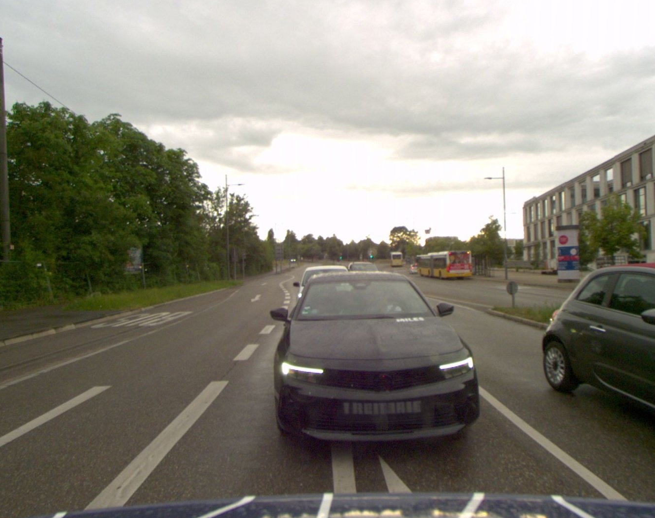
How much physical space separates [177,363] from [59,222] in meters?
17.7

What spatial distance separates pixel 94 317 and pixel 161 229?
2048 centimetres

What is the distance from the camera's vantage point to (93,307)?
17.9 meters

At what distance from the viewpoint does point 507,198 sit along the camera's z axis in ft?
133

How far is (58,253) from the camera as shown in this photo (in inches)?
942

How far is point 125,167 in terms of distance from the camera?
3311cm

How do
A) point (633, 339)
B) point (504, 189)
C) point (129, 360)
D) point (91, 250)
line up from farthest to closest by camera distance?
1. point (504, 189)
2. point (91, 250)
3. point (129, 360)
4. point (633, 339)

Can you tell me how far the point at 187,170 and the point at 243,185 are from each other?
5138mm

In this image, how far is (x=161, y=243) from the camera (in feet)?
110

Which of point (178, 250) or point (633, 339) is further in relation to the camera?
point (178, 250)

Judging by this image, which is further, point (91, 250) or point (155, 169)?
point (155, 169)

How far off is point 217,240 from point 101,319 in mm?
43647

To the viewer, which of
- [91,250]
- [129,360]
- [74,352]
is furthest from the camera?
[91,250]

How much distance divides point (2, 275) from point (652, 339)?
21946mm

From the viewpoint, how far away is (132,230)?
26792mm

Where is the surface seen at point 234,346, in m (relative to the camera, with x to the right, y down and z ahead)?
(-2.00, 1.89, 9.55)

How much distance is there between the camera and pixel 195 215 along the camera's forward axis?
44617 mm

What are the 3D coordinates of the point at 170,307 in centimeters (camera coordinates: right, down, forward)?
(-734, 227, 2074)

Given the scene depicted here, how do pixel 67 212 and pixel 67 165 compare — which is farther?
pixel 67 212

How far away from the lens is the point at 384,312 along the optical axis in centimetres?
545

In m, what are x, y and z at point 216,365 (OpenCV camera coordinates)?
(-1.95, 1.88, 7.79)

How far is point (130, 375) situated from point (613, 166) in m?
67.1

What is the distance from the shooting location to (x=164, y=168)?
36674 millimetres
